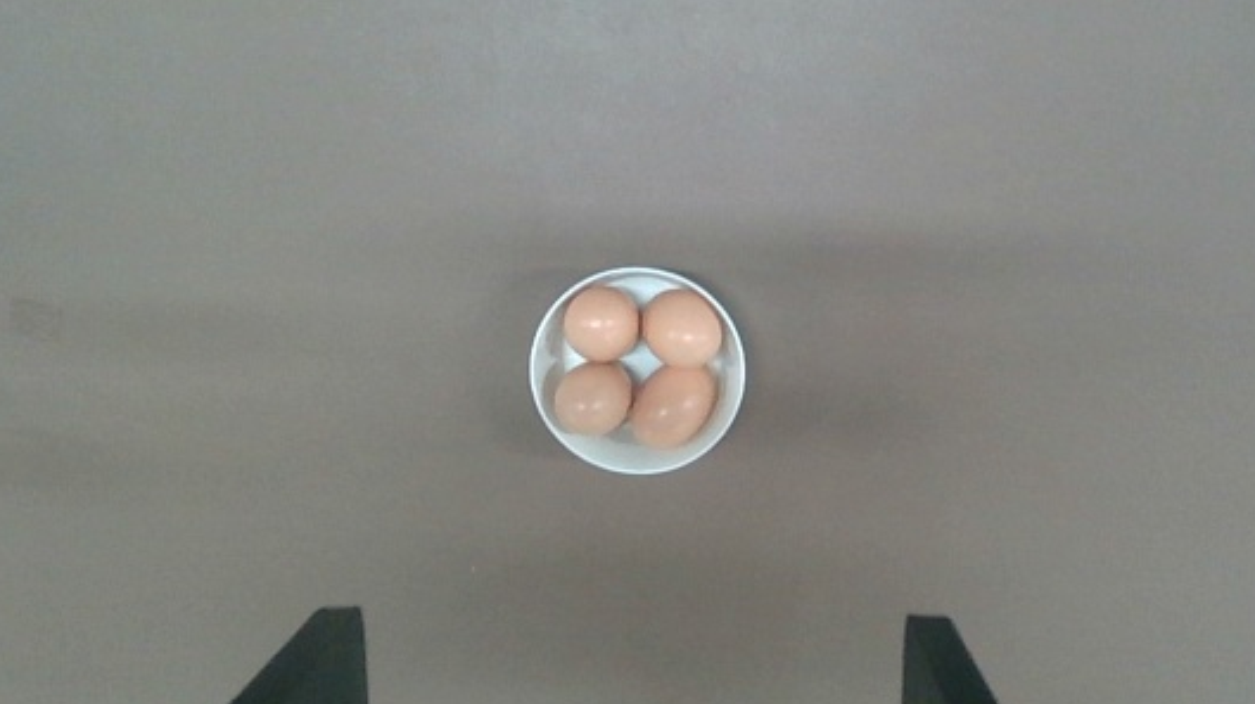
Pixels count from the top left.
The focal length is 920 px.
width check, the egg near (684, 335) vs 10 centimeters: is it wider

no

Is the white bowl near (615, 453) small enough across to fit a 6.3 centimeters opening?

no

